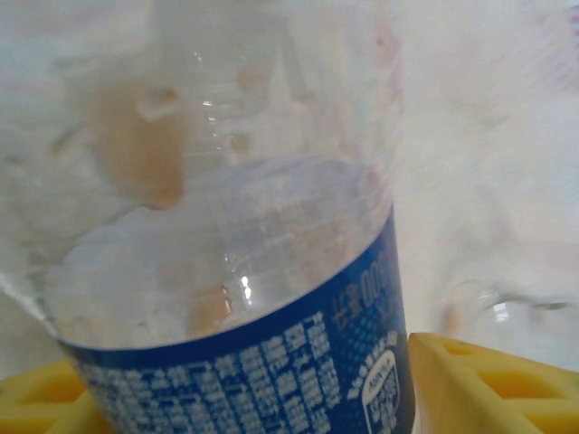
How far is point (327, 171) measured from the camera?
13.8 cm

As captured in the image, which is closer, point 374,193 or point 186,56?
point 186,56

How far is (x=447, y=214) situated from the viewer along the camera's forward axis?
188 mm

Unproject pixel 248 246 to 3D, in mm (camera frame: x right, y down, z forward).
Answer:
(-12, 9, 116)

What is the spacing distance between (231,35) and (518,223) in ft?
0.732

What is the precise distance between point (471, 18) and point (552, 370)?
0.182 m

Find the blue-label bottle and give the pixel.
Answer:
(226, 271)

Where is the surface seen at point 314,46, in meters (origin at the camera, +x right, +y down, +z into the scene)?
(0.011, -0.063, 0.130)

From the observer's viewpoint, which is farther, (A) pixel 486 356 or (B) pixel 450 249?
(B) pixel 450 249

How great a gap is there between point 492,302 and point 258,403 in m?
0.226

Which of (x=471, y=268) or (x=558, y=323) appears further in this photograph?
(x=558, y=323)

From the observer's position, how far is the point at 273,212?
0.123 m

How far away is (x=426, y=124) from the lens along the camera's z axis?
0.561 feet

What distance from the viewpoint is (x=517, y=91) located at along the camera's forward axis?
0.219m

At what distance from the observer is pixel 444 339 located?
0.275ft

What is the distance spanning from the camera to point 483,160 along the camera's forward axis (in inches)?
8.00

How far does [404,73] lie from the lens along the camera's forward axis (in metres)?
0.159
